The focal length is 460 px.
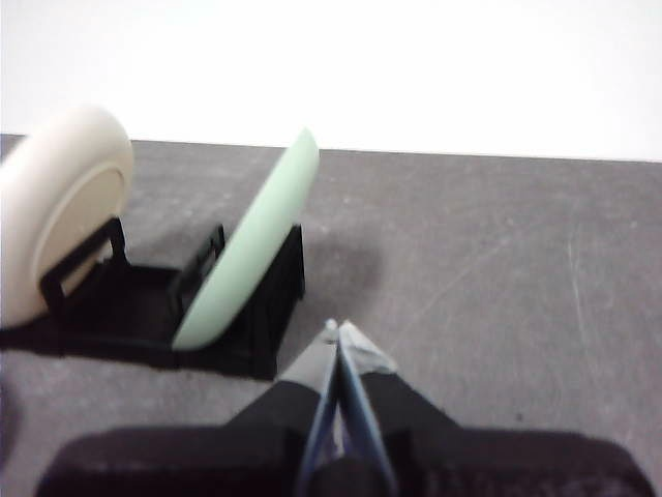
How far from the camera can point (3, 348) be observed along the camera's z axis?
393 mm

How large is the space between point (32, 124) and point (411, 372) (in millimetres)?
836

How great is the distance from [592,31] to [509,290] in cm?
44.0

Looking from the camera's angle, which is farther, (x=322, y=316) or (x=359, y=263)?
(x=359, y=263)

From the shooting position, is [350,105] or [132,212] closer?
[132,212]

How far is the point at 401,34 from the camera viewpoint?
0.692 metres

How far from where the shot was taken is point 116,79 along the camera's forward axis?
78.2 cm

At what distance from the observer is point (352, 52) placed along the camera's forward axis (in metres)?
0.714

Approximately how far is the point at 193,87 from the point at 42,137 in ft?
1.649

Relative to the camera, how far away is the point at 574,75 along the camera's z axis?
27.10 inches

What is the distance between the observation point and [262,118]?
78.6 cm

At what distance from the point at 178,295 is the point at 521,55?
23.57 inches

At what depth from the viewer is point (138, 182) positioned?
676mm

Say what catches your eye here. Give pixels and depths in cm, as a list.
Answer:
- rack [249,331]: 34.4 cm
- cream-white plate [62,198]: 32.8 cm
- green plate [253,243]: 27.5 cm

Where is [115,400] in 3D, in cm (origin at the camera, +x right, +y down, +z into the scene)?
(-16.6, 11.4, 34.9)

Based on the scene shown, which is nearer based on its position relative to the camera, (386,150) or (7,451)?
(7,451)

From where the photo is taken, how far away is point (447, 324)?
1.368ft

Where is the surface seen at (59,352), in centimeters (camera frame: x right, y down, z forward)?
(-22.8, 8.6, 38.2)
